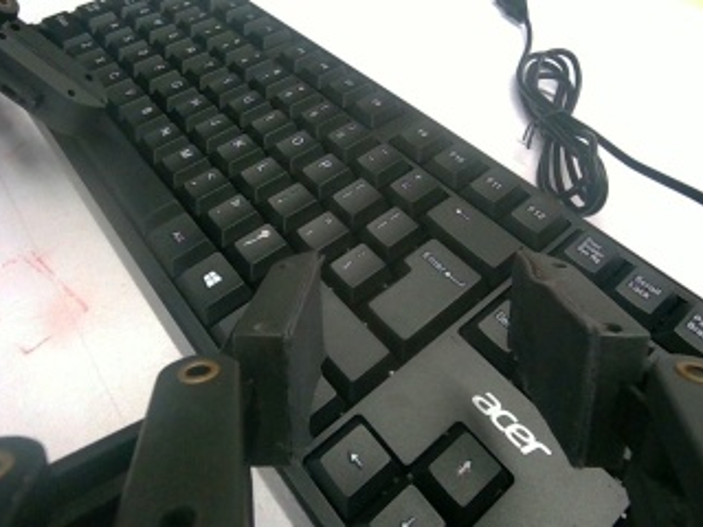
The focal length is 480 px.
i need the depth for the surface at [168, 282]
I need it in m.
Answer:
Roughly 0.159 m from the viewpoint.
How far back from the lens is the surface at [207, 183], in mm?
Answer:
About 178 mm.
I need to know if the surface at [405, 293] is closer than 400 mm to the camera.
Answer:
yes
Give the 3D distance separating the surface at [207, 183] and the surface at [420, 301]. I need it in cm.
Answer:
Best guess: 9.2 cm.
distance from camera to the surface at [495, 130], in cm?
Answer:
Approximately 22.4 cm.
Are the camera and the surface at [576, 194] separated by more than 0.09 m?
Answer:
yes
